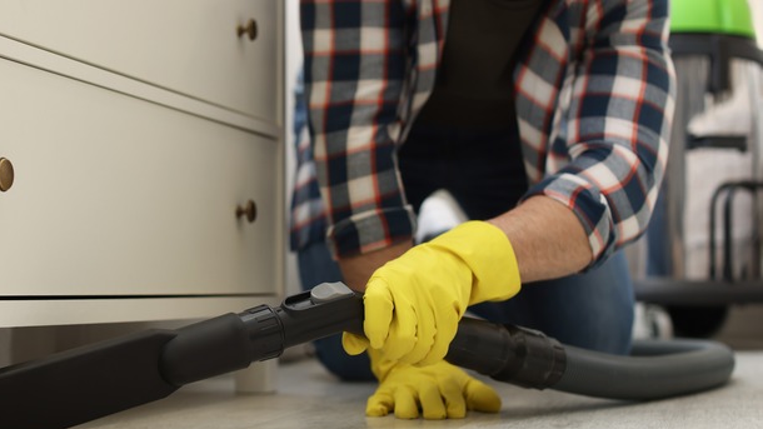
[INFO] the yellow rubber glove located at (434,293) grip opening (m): 0.10
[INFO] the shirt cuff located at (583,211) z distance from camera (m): 1.71
